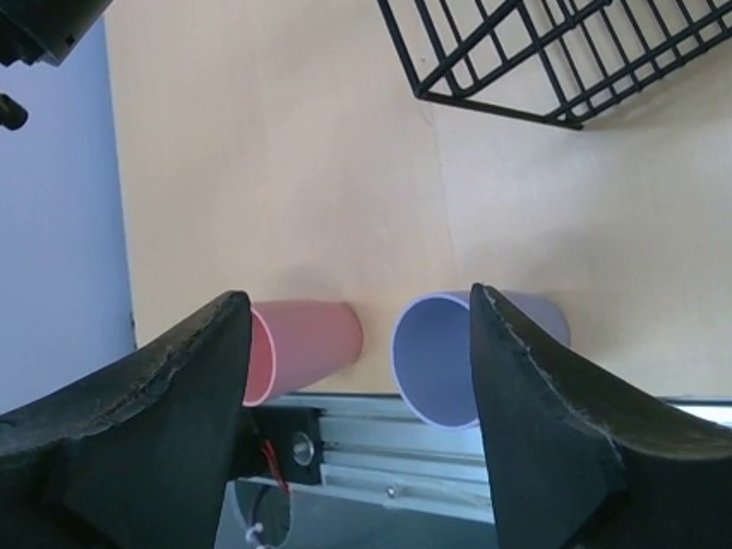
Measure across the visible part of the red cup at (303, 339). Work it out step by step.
True span ~ 6.6 cm
Edges: (303, 301), (303, 386)
Span in the image = 386 - 301 = 85 px
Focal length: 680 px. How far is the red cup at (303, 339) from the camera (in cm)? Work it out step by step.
Distance = focal length * true span / span in the image = 680 * 6.6 / 85 = 52.8 cm
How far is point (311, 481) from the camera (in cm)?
61.1
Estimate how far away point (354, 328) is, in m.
0.562
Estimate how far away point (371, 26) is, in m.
0.556
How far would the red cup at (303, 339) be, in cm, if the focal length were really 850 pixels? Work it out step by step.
Distance = focal length * true span / span in the image = 850 * 6.6 / 85 = 66.0 cm
